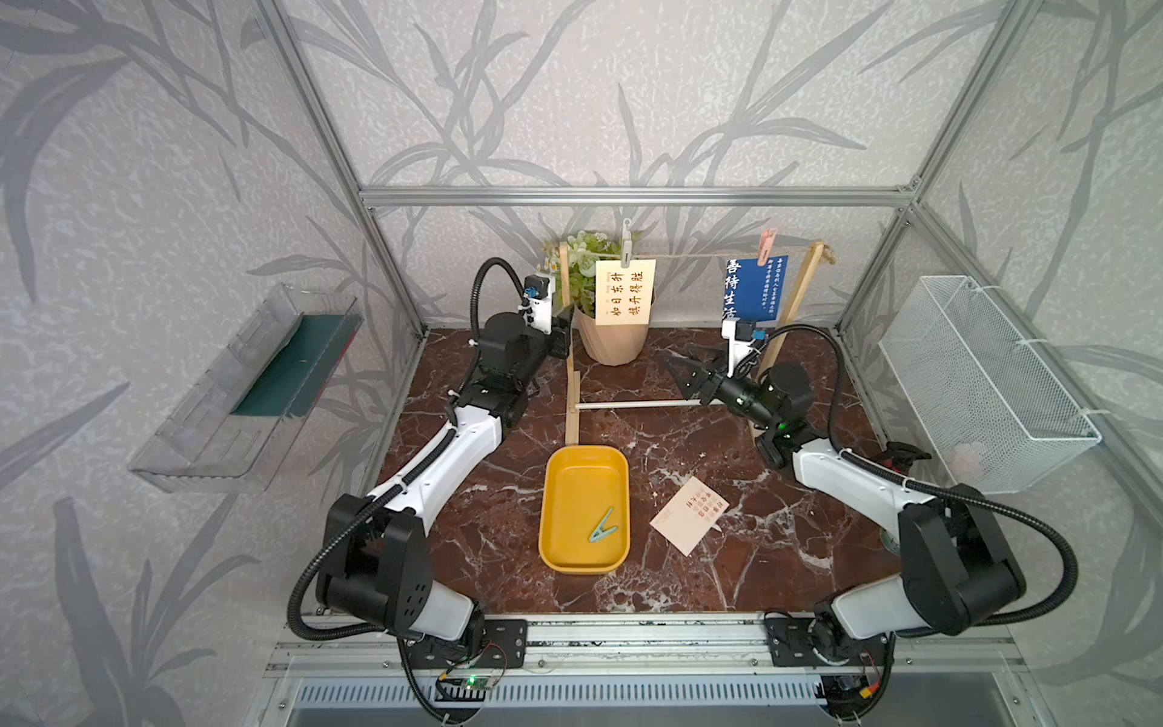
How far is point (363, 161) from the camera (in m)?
0.91
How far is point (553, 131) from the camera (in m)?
0.88
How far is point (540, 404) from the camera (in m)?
1.07
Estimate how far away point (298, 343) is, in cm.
75.2
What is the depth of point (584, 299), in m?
1.00
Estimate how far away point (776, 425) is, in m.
0.66
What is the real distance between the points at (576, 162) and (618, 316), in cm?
36.0
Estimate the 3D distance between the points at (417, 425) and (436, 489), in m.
0.60
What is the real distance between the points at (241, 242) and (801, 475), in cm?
90.8
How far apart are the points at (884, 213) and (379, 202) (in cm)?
111.7
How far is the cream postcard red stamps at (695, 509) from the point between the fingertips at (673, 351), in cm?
34.4
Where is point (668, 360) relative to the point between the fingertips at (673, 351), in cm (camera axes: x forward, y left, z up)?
-4.0, 1.4, -1.6
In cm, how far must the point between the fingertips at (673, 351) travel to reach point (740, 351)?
11.9
